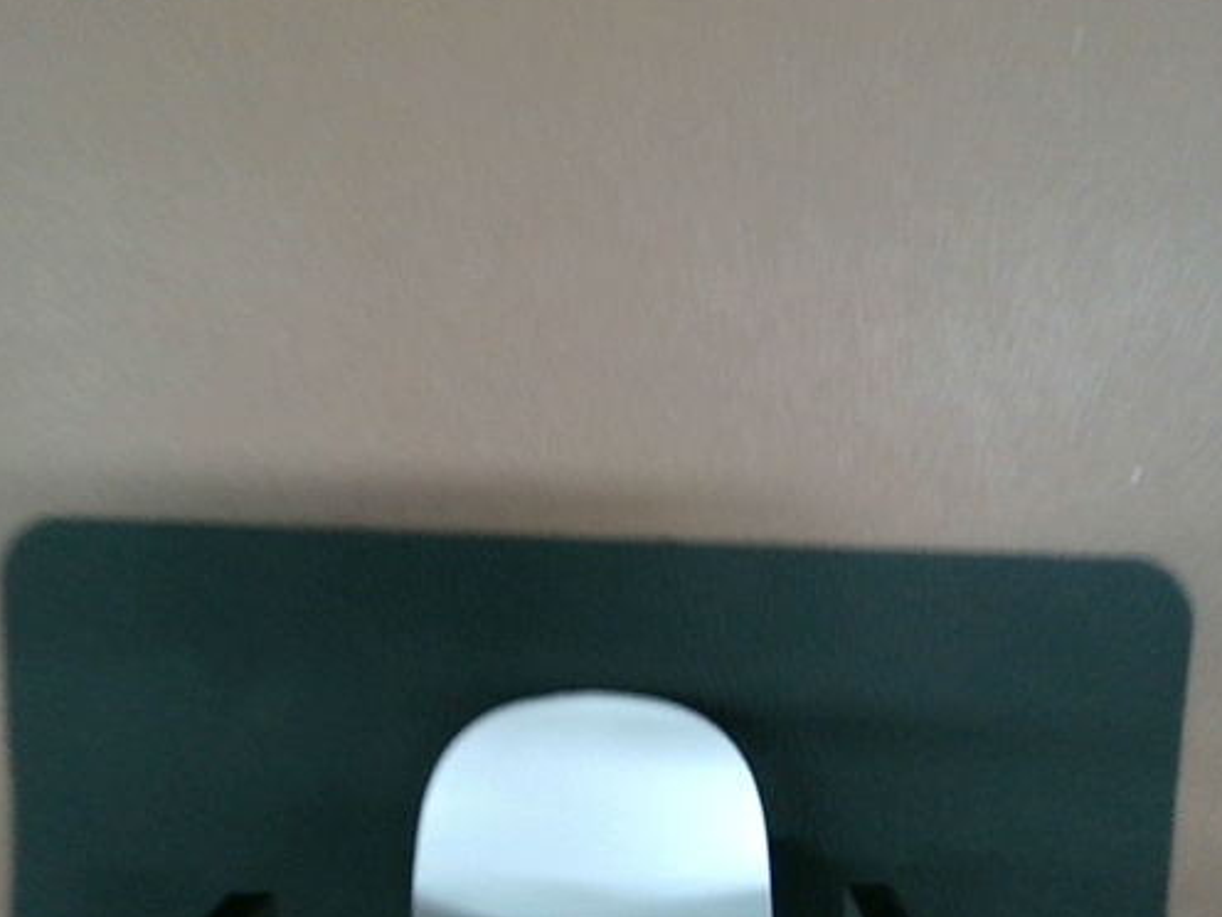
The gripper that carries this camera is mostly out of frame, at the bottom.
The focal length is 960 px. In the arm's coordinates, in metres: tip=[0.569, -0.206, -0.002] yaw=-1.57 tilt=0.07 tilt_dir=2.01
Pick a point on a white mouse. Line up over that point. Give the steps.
White mouse: pixel (590, 891)
Spot straight below the gripper: (566, 906)
Gap right in the picture ~ 0.005 m
Gap up in the picture ~ 0.008 m
Picture right, in the arm's axes = (cos(yaw), sin(yaw)) = (cos(-1.57), sin(-1.57)) = (0.001, -1.000)
Picture up, in the arm's axes = (-sin(yaw), cos(yaw)) = (1.000, 0.001)
Move = gap right * picture right + gap up * picture up = 0.005 * (0.001, -1.000) + 0.008 * (1.000, 0.001) = (0.008, -0.005) m
Target = tip + move = (0.569, -0.206) + (0.008, -0.005) = (0.577, -0.211) m
Length of the move = sqrt(0.008**2 + (-0.005)**2) = 0.009 m
Lined up to begin with (within 0.02 m)? 0.009 < 0.02, so yes
